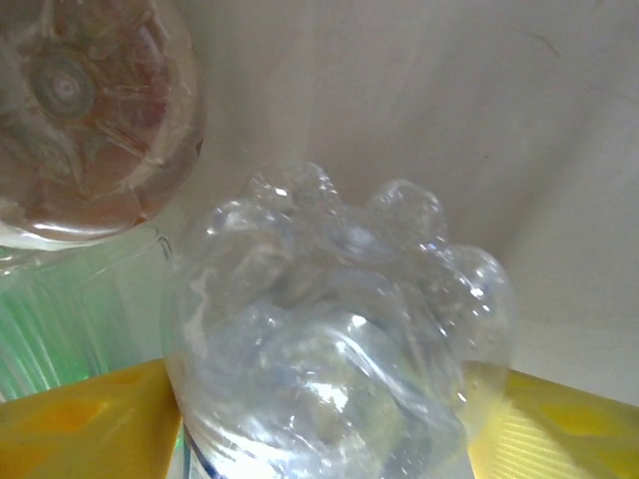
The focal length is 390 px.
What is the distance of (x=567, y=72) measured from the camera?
0.07 m

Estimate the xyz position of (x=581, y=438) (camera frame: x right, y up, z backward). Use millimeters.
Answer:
(41, -31, -60)

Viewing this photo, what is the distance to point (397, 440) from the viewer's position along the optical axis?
0.07 m

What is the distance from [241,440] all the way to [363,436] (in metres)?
0.02

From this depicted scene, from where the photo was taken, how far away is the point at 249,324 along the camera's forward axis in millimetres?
78

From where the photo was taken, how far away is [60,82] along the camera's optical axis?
62 mm

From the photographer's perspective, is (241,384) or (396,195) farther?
(396,195)

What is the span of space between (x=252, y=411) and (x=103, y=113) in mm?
61

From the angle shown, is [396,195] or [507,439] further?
[396,195]

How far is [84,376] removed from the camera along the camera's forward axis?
0.18m

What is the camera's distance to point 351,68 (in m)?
0.09

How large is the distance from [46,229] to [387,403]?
0.220ft

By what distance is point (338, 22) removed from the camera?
0.281 feet

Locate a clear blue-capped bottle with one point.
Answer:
[339,340]

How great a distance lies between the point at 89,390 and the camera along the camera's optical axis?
7.4 centimetres

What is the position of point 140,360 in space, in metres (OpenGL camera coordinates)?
(-0.074, -0.050, -0.162)

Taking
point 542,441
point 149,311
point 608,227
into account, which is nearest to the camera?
point 542,441
